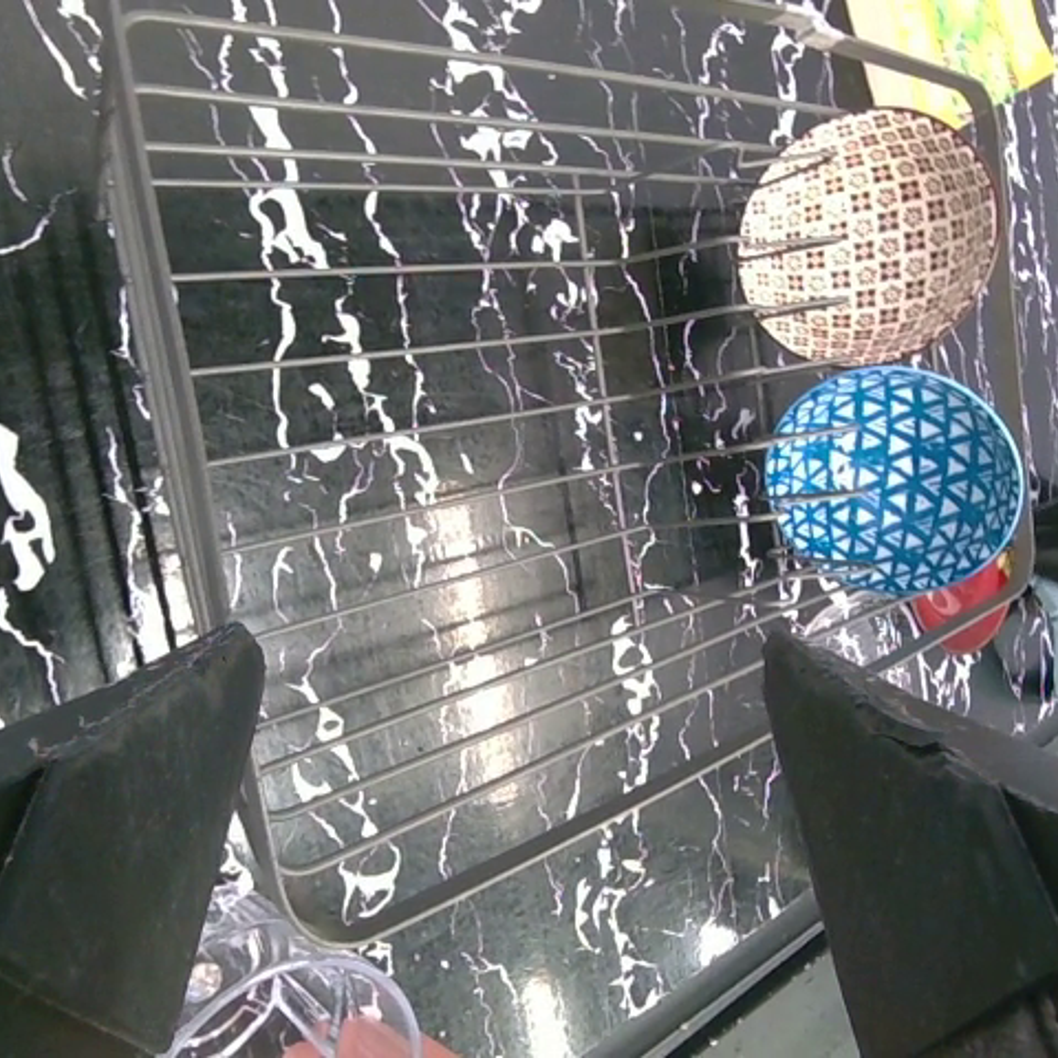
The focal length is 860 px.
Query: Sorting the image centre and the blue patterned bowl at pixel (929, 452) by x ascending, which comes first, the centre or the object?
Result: The centre
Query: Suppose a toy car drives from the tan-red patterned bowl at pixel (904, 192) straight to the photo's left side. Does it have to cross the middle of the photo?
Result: Yes
